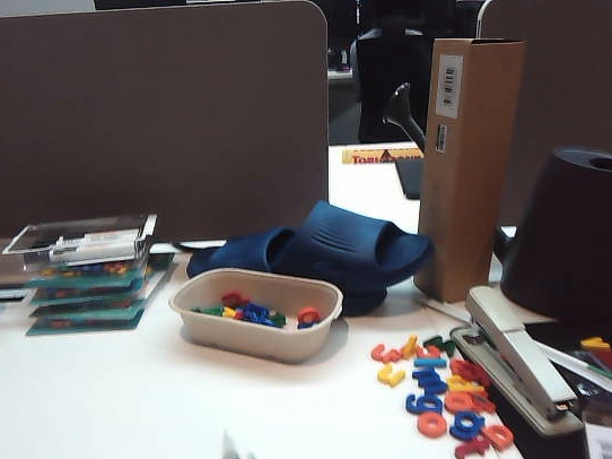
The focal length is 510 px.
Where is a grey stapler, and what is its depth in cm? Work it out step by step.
Position in the image: (498, 341)
Edge pixels: (465, 301), (562, 433)
Apparent size = √((562 − 465)² + (433 − 301)²) = 164 px
True size ≈ 15.0 cm
Distance = focal length × true size / apparent size = 510 × 15.0 / 164 = 46.6 cm
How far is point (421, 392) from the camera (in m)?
0.482
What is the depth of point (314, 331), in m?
0.503
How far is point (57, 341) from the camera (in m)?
0.595
